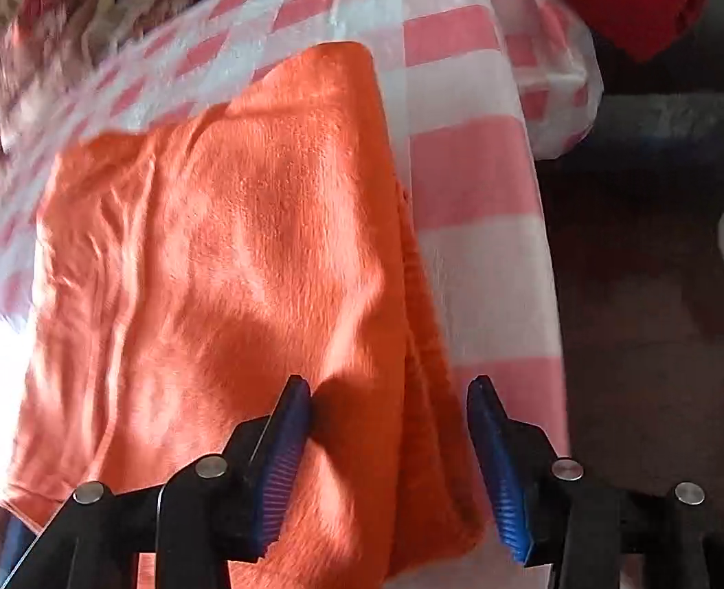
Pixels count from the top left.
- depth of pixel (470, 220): 16.2 cm
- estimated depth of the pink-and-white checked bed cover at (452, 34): 21.4 cm
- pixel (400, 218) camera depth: 13.4 cm
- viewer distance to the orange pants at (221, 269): 16.0 cm
